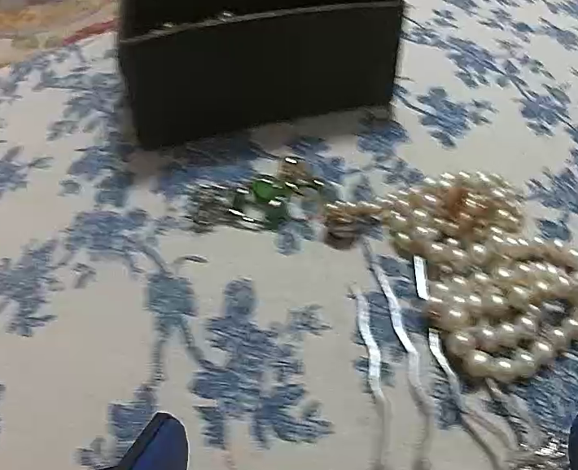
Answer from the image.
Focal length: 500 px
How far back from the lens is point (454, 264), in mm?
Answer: roughly 164 mm
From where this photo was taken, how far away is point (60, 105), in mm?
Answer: roughly 267 mm
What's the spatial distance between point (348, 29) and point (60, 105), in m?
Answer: roughly 0.171 m
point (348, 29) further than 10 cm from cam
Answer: yes
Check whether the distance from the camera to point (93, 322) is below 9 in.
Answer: yes
